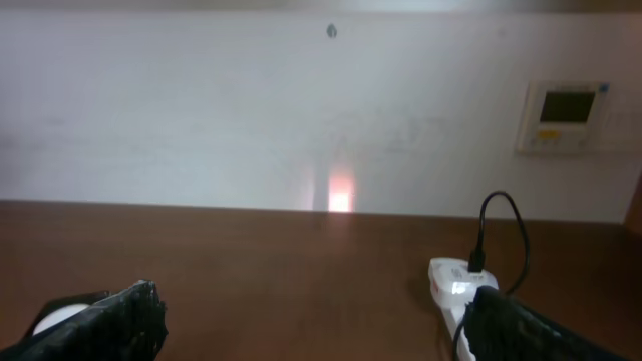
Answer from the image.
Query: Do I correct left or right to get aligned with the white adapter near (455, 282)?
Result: Right
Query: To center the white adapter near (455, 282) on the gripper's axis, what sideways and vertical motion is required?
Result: Right 155 mm, then down 188 mm
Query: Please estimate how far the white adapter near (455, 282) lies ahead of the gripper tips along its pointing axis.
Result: Approx. 216 mm
